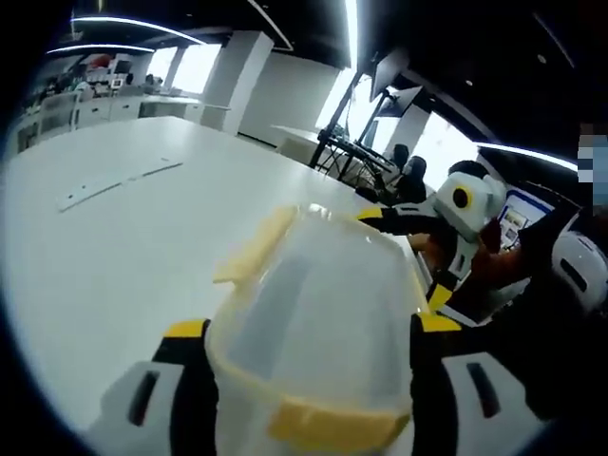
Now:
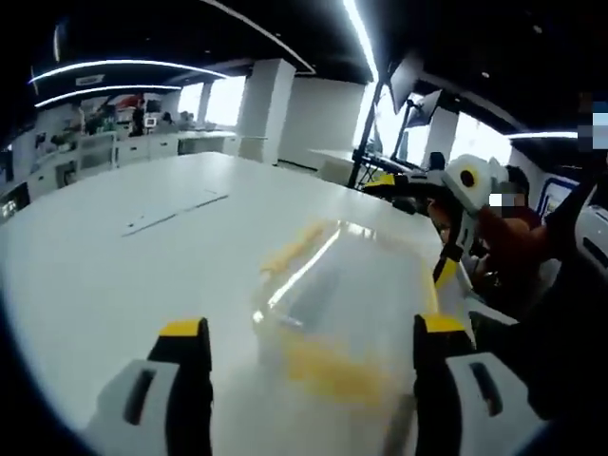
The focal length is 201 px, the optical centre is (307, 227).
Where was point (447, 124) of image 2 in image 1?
[417, 120]
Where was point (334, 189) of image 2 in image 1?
[297, 169]
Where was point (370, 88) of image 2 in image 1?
[346, 74]
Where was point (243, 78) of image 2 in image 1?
[219, 46]
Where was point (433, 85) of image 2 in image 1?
[412, 82]
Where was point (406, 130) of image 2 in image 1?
[376, 119]
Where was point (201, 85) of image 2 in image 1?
[175, 49]
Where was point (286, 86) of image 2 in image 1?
[260, 60]
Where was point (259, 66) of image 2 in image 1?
[237, 37]
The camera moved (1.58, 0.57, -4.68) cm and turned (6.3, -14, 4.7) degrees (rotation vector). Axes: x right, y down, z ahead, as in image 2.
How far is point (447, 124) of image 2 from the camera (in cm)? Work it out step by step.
Match in image 1: (417, 120)
Lens distortion: too large to triangulate
Depth ≈ 358.9 cm
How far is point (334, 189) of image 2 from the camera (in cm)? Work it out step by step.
Match in image 1: (297, 169)
Lens distortion: small
With the camera's turn undone = (297, 169) rotated by (-6.3, 14, -4.7) degrees = (342, 191)
Disparity in x = 342 - 334 = 8 px, too small to triangulate
Depth ≈ 73.2 cm
